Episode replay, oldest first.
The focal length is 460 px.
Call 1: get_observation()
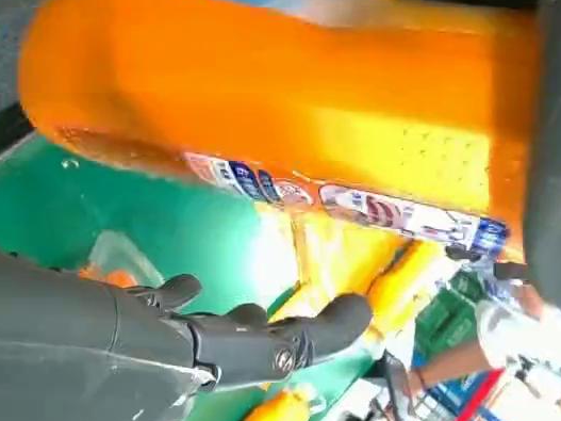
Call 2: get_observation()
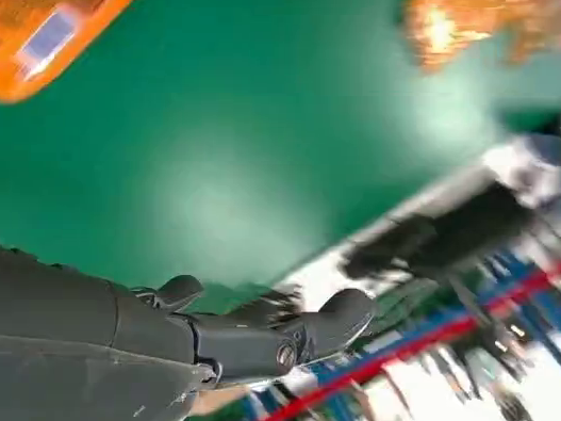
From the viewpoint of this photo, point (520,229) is 36 in away.
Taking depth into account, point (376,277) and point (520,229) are 12 in apart.
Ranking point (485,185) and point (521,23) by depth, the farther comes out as point (485,185).
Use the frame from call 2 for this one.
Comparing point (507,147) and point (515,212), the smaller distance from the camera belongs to point (507,147).
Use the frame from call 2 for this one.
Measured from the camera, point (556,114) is 28 in away.
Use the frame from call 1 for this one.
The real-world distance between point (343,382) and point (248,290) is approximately 18 in.
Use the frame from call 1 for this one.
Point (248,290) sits 19 in from the camera.
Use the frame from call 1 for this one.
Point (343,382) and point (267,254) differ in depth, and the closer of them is point (267,254).
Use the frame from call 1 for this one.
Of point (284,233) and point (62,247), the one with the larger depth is point (284,233).
